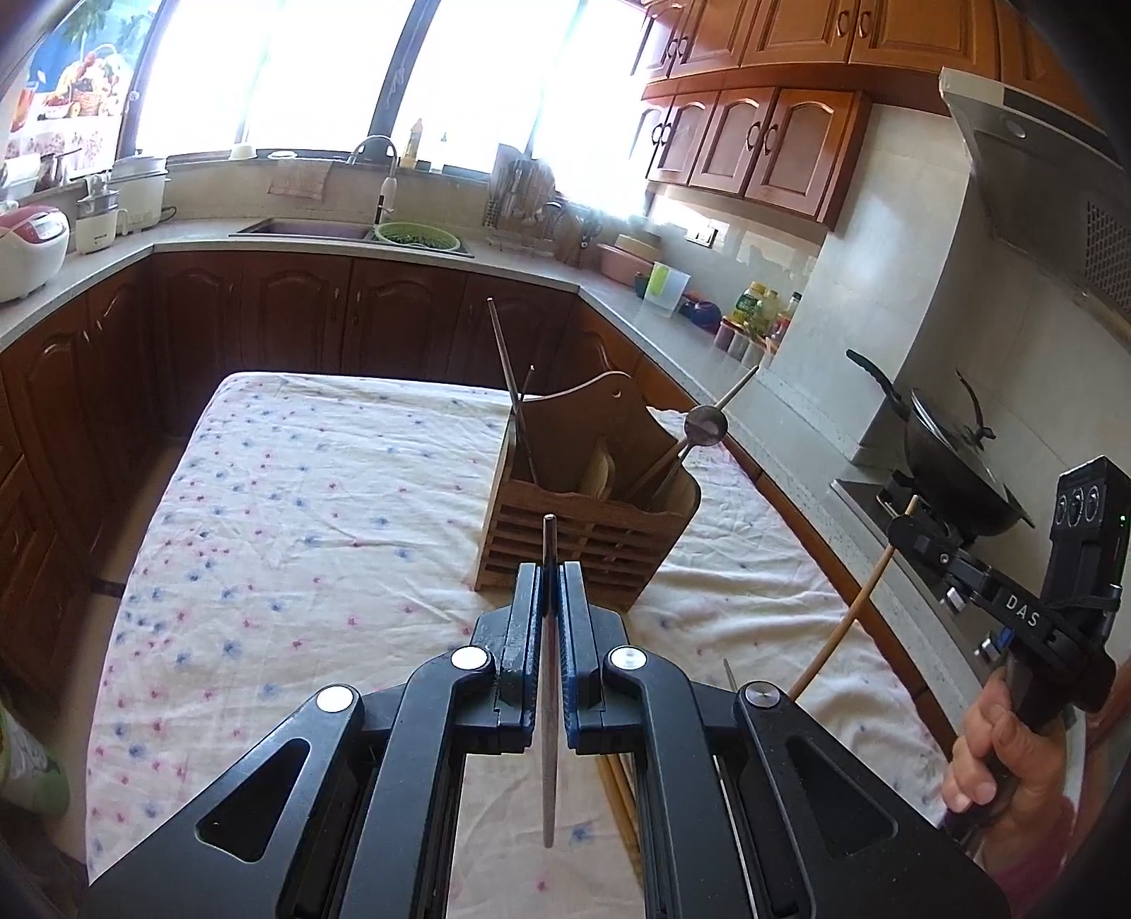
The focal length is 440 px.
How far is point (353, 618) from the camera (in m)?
0.289
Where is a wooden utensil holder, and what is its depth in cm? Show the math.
Location: (580, 517)
Endpoints: (582, 567), (615, 372)
Apparent span = sqrt((615 - 582)^2 + (567 - 372)^2) = 198 px
Real span ≈ 15.3 cm
Depth = focal length * real span / apparent span = 440 * 15.3 / 198 = 34.0 cm
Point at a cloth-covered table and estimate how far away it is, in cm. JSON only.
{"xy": [297, 538], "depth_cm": 32.9}
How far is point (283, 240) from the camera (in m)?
0.987
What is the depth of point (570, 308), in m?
1.381
